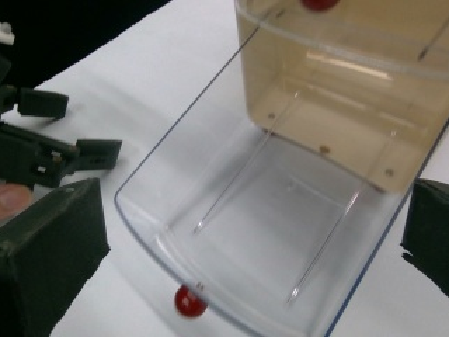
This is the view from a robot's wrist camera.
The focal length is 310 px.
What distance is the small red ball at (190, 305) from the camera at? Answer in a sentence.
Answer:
Seen from the camera, the small red ball at (190, 305) lies at a depth of 15.0 centimeters.
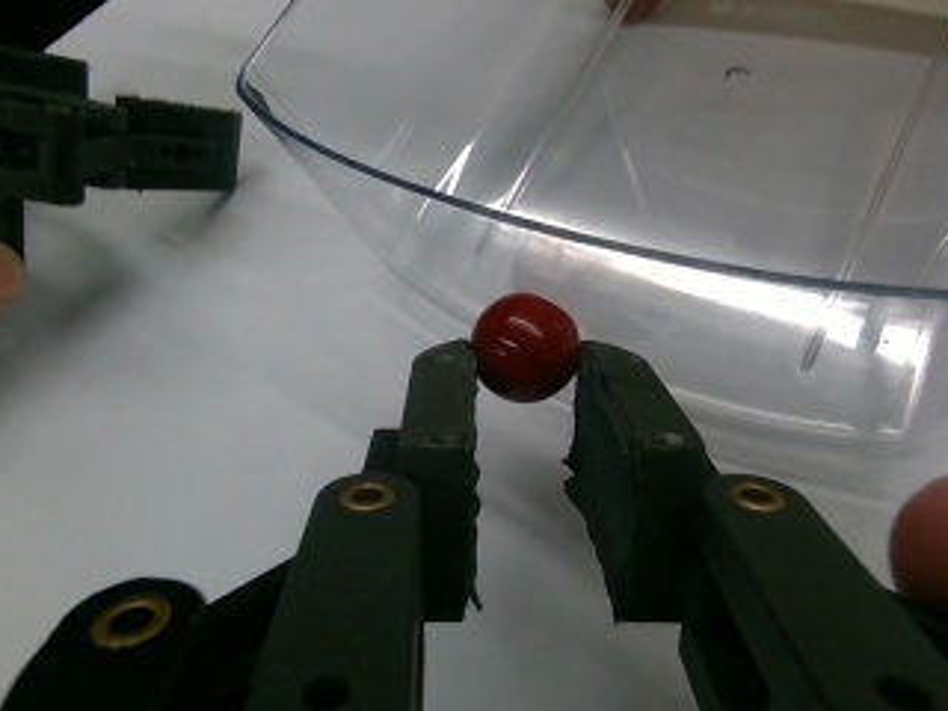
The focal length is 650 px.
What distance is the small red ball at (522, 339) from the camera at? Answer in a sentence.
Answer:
Seen from the camera, the small red ball at (522, 339) lies at a depth of 9.4 centimeters.
